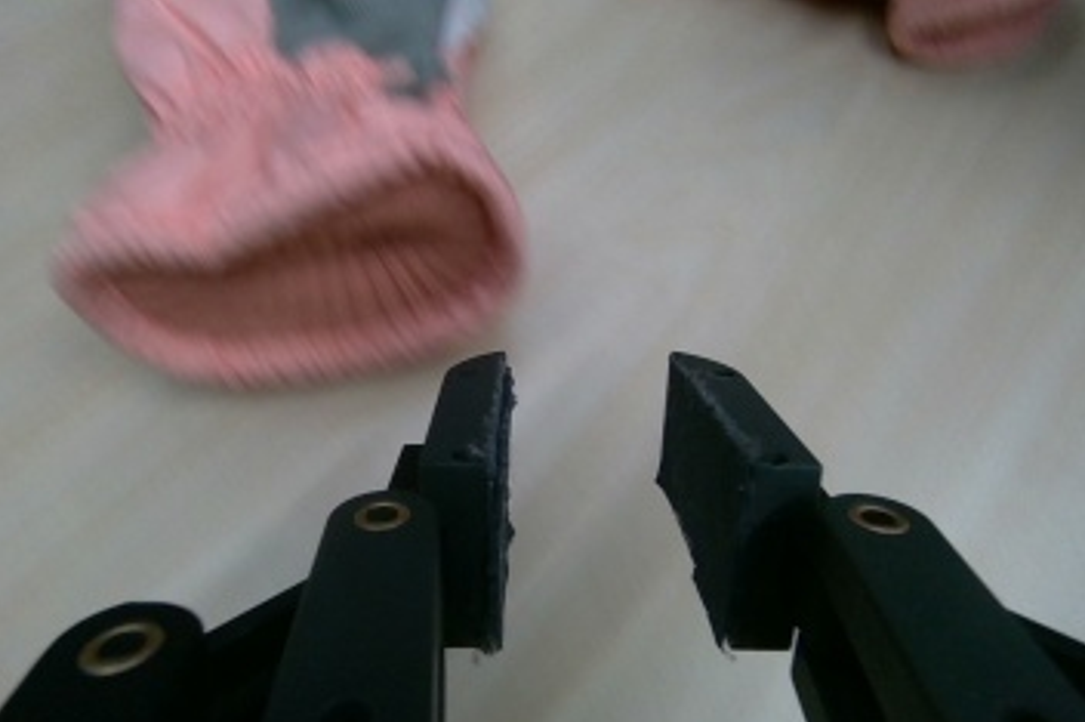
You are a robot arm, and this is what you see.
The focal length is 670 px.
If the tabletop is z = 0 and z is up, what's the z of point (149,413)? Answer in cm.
0.0 centimeters
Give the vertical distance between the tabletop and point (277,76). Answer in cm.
3.9 centimeters
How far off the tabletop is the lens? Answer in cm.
15.2 centimeters
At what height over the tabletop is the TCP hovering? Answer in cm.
5.0 centimeters
